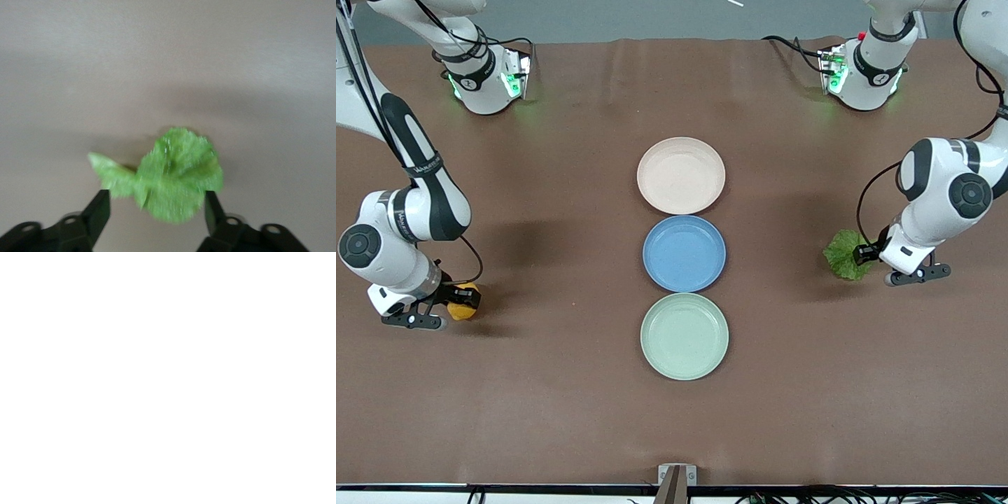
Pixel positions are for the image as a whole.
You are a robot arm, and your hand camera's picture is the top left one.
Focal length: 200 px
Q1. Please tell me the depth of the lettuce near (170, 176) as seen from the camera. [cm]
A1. It's 25.4 cm away.

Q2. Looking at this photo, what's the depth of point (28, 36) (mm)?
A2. About 218 mm from the camera.

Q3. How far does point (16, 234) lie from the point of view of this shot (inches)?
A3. Looks like 3.9 in.

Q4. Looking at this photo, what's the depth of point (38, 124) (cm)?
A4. 24.5 cm or so.

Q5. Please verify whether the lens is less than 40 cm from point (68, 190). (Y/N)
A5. Y.

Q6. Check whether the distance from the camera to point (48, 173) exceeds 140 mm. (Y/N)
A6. Y.

